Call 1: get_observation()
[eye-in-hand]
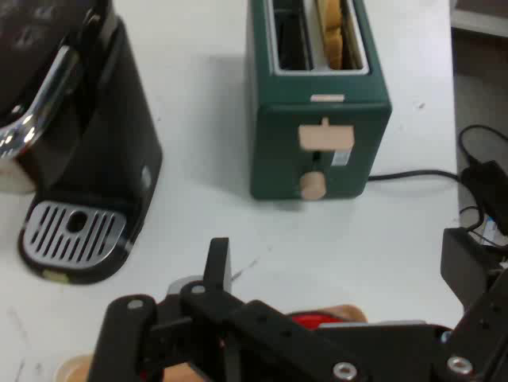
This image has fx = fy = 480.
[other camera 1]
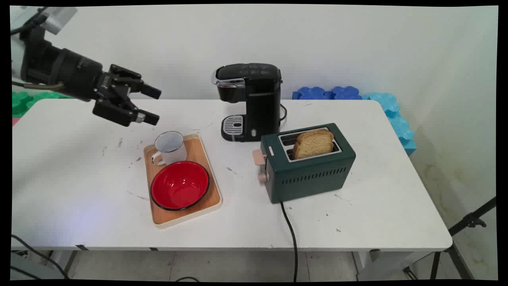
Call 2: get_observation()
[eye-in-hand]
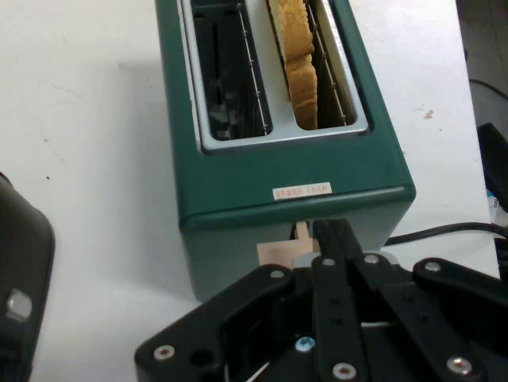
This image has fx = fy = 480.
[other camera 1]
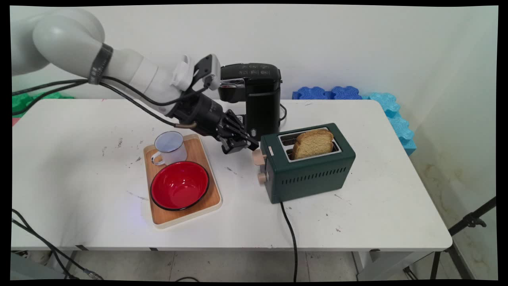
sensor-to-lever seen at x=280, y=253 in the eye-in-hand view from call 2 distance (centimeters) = 24.5
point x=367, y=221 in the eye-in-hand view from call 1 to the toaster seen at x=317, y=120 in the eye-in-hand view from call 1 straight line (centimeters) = 16.4
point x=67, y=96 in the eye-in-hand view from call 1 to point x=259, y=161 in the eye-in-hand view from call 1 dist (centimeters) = 20.8
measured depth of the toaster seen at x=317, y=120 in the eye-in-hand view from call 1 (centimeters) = 44.7
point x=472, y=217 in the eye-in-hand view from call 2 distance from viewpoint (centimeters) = 41.4
